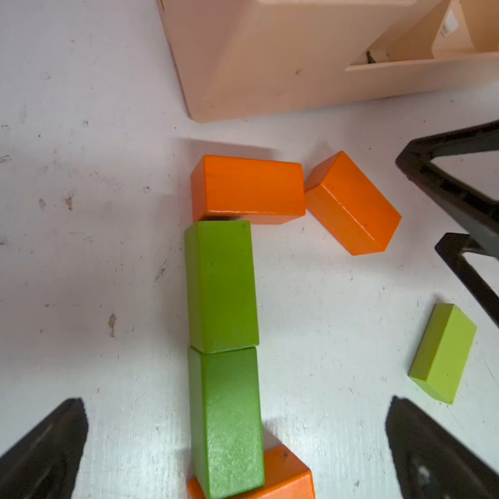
### Which way, up or down in the wrist camera picture, should the jaws move so they point straight at the orange block seen at [269, 496]?
Down.

### how far is the orange block seen at [269, 496] off the gripper centerline, left or right?
Right 1.7 centimeters.

### In the approach direction, what's the distance between the fingertips and the orange block seen at [269, 496]?
1.9 centimeters.

